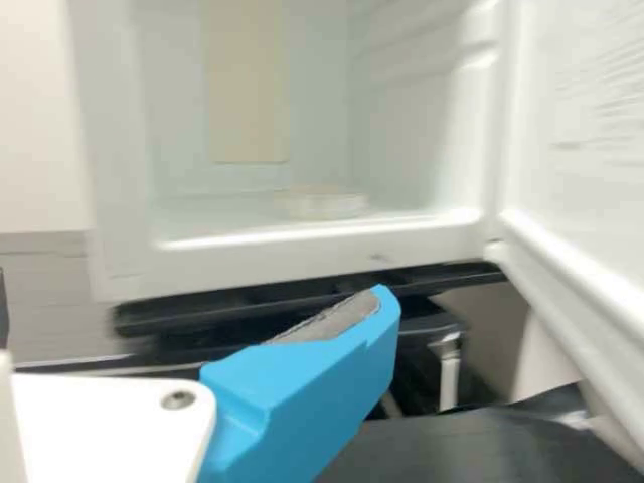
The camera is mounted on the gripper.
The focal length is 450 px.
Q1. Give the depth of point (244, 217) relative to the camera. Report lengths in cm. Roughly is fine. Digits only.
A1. 39

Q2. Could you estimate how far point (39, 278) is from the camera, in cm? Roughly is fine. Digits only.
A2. 49

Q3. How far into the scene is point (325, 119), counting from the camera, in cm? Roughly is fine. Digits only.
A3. 58

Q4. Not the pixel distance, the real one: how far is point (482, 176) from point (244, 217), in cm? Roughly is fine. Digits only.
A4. 20

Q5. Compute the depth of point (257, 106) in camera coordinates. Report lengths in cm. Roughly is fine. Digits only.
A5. 56

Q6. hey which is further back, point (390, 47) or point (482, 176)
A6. point (390, 47)

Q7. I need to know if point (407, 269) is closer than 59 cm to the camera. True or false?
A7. true

